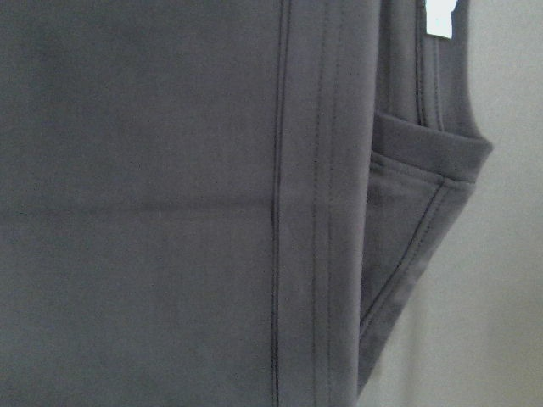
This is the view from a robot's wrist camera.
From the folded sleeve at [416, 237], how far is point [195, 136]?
10.0 cm

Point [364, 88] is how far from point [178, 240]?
9.6 cm

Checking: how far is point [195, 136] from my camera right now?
15.5 cm

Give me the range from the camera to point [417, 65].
16.0 cm

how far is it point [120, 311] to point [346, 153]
11.0 cm

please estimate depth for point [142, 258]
15.5 cm

